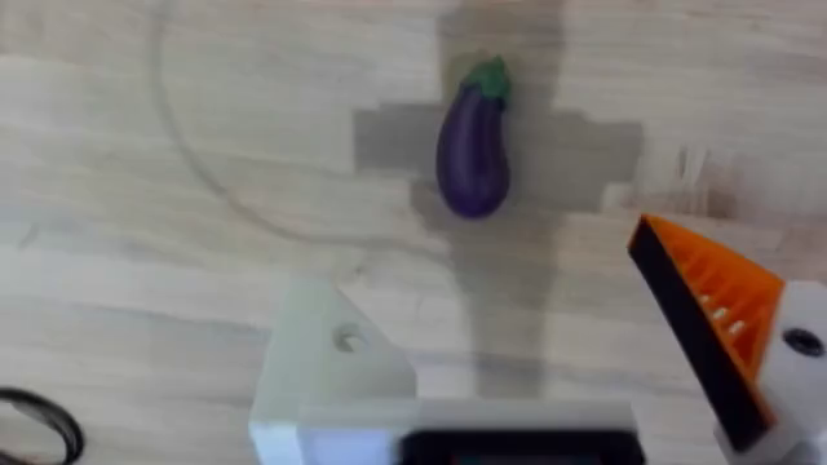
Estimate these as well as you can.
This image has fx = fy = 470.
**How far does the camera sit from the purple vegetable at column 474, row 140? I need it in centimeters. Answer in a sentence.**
Seen from the camera, the purple vegetable at column 474, row 140 lies at a depth of 27.1 cm.

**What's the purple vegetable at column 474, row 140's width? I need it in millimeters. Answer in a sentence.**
The width of the purple vegetable at column 474, row 140 is 38 mm.

